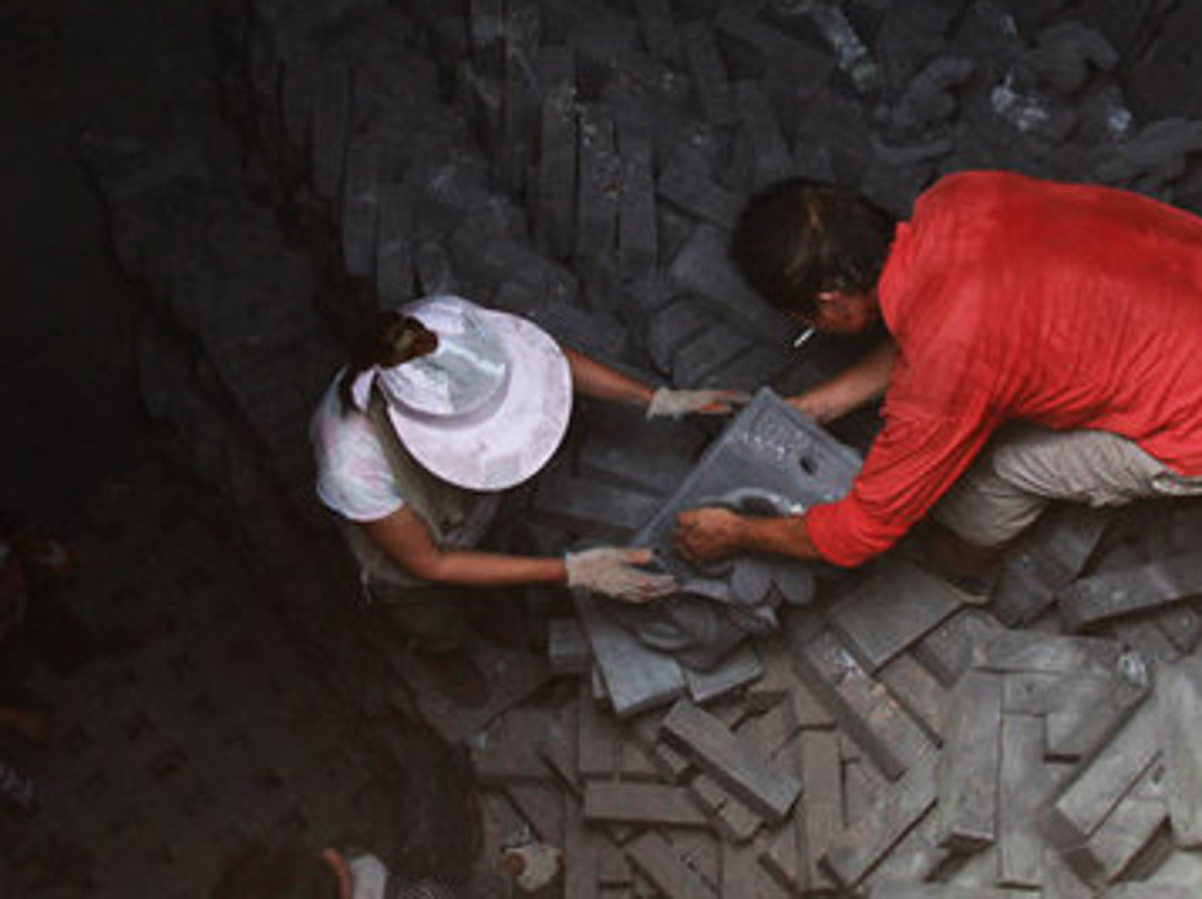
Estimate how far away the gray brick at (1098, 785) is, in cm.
406.2
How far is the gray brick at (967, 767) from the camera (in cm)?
414.5
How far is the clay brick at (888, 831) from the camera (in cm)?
412.9
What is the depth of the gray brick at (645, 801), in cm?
431.6
